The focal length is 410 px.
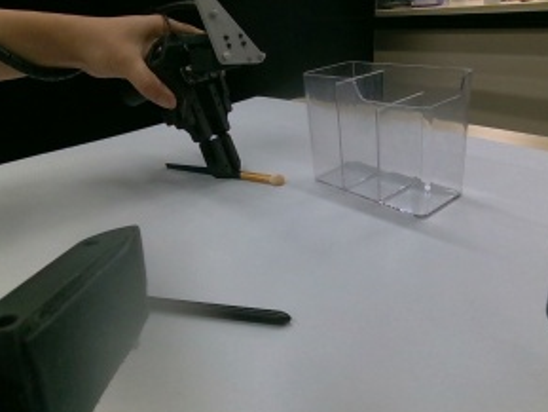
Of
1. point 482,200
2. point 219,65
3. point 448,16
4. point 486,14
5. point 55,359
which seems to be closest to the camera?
point 55,359

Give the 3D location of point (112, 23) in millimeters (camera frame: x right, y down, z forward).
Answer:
(-144, -164, 386)

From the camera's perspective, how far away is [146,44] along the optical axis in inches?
15.46

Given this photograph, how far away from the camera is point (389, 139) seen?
300 millimetres

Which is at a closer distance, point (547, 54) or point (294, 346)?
point (294, 346)

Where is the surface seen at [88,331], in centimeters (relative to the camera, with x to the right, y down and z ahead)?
(-3.1, 2.1, 7.1)

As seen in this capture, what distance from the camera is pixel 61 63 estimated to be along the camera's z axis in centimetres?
38.5

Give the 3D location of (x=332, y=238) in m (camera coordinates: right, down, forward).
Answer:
(0.043, 0.024, 0.299)

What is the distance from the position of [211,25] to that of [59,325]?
1.137 feet

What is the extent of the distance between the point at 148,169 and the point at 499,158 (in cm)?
37.5

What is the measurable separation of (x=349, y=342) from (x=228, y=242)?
13.8cm

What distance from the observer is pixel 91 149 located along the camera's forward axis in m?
0.59

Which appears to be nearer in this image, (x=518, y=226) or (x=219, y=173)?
(x=518, y=226)

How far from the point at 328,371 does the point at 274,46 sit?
3.639ft

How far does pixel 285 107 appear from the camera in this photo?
672 millimetres

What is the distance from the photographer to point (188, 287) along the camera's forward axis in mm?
271

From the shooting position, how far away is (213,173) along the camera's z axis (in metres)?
0.43

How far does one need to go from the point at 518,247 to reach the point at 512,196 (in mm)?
76

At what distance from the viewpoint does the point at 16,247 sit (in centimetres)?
35.2

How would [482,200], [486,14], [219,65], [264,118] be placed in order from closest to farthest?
[482,200]
[219,65]
[264,118]
[486,14]

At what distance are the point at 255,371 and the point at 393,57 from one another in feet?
5.79

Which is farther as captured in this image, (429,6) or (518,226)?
(429,6)

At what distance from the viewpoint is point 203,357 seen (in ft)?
0.70
